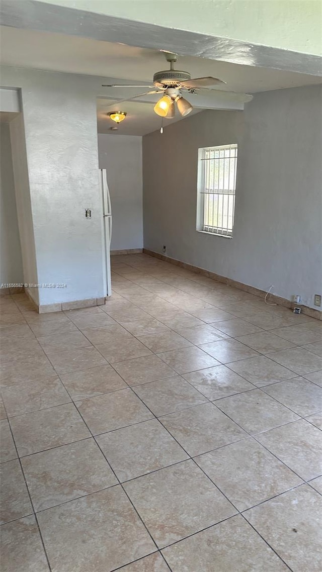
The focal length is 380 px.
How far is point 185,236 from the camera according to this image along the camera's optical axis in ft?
21.3

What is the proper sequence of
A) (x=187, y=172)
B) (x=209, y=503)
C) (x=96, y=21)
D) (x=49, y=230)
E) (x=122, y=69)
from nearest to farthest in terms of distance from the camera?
1. (x=96, y=21)
2. (x=209, y=503)
3. (x=122, y=69)
4. (x=49, y=230)
5. (x=187, y=172)

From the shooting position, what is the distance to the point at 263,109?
4578 millimetres

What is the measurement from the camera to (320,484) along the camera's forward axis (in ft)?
6.31

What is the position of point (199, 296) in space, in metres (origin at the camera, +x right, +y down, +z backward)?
(0.51, 0.14, -5.07)

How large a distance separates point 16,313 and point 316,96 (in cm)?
396

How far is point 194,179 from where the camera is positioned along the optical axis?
603cm

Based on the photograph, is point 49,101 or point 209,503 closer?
point 209,503

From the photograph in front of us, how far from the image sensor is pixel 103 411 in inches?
99.6

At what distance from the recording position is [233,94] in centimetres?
343

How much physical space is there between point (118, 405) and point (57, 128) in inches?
115

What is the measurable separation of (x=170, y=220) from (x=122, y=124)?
5.90ft

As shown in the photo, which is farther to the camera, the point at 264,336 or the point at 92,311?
the point at 92,311

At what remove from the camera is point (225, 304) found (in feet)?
15.6

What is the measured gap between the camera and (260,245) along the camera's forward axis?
4.86 meters

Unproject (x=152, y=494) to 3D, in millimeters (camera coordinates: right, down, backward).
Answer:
(-43, 1010, -1859)

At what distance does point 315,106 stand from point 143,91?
1809 mm

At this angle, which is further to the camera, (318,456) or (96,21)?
(318,456)

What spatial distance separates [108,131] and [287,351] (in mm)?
5397

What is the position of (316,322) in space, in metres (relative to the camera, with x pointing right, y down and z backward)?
(1.67, 0.39, -4.11)

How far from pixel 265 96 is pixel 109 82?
1.83 meters

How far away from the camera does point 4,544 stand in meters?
1.61

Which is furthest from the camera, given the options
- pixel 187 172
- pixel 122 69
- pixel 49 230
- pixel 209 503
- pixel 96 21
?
pixel 187 172
